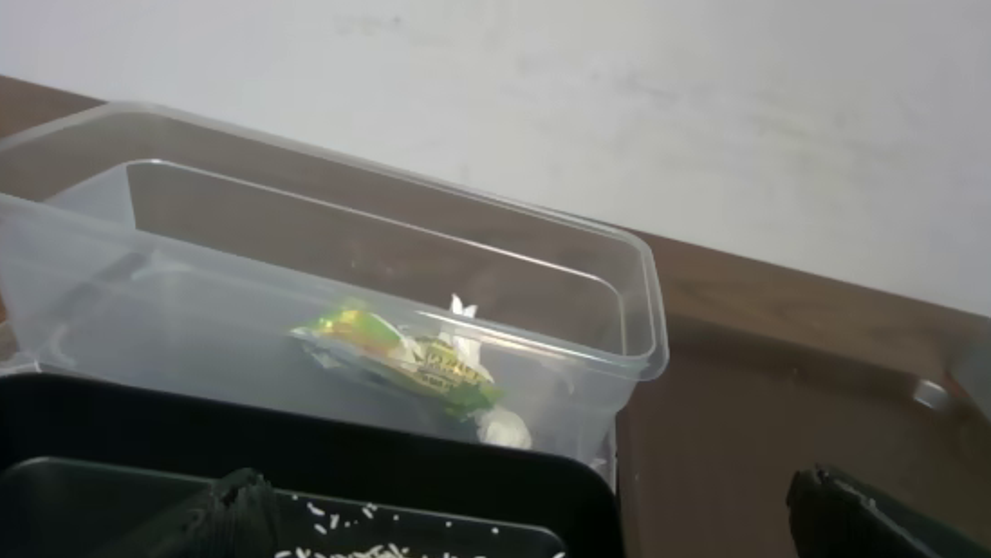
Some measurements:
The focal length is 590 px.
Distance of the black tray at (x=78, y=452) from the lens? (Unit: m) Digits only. 0.255
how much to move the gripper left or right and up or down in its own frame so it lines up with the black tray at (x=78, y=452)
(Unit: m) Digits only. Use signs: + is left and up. 0.198, -0.104
